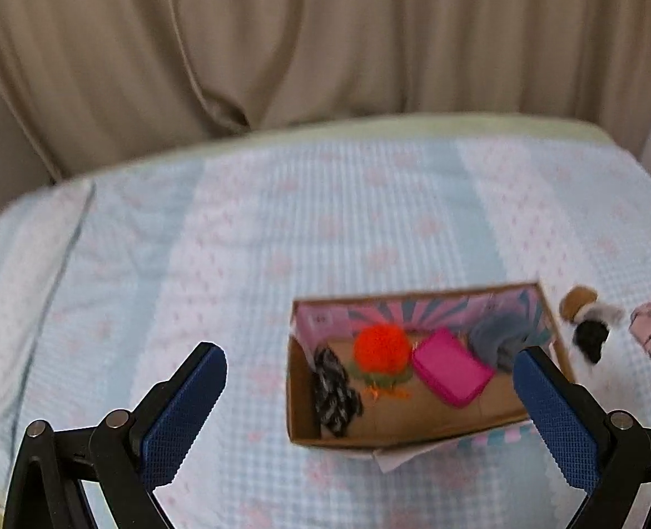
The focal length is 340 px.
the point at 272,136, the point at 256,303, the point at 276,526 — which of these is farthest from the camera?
the point at 272,136

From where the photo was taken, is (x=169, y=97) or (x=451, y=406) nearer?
(x=451, y=406)

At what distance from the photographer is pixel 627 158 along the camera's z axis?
644 millimetres

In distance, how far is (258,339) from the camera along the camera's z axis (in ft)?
1.719

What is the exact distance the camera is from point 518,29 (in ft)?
2.075

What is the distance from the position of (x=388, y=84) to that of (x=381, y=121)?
10.4cm

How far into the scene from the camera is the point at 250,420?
17.49 inches

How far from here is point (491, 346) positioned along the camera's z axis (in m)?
0.388

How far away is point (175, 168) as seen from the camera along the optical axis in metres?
0.870

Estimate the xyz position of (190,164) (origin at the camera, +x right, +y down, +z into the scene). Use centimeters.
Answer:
(-37.7, -26.7, 86.7)

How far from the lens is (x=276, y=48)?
706 mm

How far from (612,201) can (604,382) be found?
17.90 inches

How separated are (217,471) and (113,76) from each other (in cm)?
101.2

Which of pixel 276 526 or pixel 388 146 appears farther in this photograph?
pixel 388 146

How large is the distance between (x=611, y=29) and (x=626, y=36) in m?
0.049

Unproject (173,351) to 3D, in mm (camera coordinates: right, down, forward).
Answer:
(-261, 147, 530)

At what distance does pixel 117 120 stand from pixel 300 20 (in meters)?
0.640

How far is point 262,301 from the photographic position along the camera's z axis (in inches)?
22.28

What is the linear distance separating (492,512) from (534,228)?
50.7 centimetres

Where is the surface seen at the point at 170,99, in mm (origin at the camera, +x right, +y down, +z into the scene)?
(-456, -456, 824)

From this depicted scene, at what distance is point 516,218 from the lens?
59.0cm

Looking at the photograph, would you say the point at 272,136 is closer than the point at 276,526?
No

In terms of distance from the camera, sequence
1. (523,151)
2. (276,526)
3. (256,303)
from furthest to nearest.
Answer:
(523,151) → (256,303) → (276,526)
